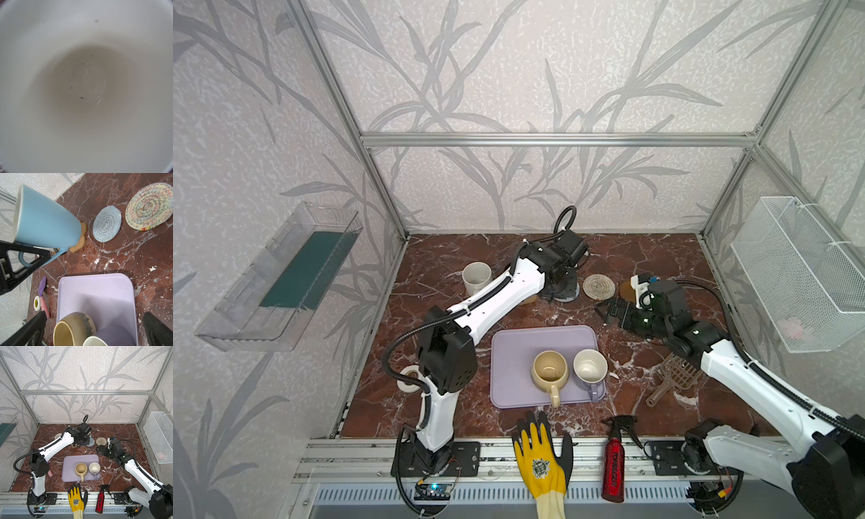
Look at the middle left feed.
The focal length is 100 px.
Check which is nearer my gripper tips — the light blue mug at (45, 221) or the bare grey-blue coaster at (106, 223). light blue mug
